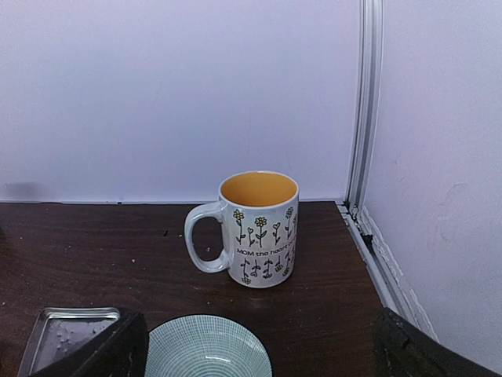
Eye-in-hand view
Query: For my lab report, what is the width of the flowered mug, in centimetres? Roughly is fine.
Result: Edge to edge, the flowered mug spans 12 centimeters.
